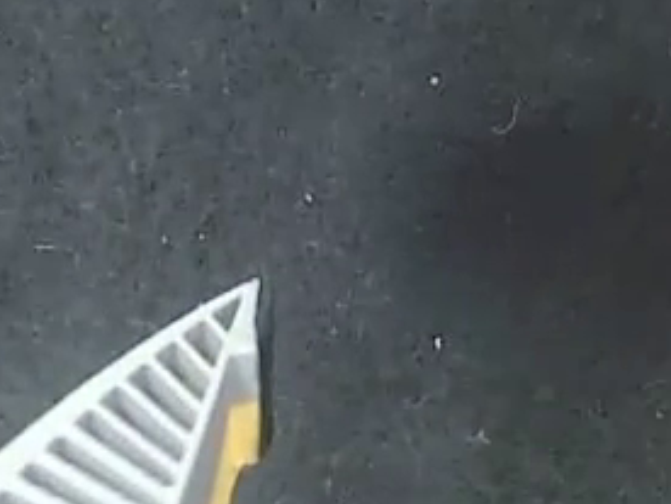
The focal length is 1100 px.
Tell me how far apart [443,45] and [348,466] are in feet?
0.209

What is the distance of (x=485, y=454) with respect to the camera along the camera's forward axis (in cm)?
16.6

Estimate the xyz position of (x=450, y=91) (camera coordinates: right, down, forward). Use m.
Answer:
(0.016, -0.022, 0.152)

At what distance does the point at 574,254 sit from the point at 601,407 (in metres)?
0.024

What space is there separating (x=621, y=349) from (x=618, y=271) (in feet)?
0.038

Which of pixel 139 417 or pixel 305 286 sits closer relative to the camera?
pixel 139 417

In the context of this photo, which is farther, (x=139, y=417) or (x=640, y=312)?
(x=640, y=312)

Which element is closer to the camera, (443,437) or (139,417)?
(139,417)

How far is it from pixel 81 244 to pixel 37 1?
0.035 metres

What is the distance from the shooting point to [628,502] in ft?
0.546

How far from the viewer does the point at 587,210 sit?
0.155 meters

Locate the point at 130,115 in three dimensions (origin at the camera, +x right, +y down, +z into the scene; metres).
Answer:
(-0.029, -0.019, 0.155)

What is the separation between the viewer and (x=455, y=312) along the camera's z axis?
160mm

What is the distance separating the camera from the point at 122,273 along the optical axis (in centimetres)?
16.2

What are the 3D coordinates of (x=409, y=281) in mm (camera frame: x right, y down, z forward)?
(11, 4, 159)

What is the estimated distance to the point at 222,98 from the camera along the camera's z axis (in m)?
0.154

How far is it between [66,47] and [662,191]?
85mm

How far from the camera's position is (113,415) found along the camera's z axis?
11.2 cm

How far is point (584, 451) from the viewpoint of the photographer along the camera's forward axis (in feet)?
0.541

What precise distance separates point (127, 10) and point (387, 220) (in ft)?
0.152

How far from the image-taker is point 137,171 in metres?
0.158
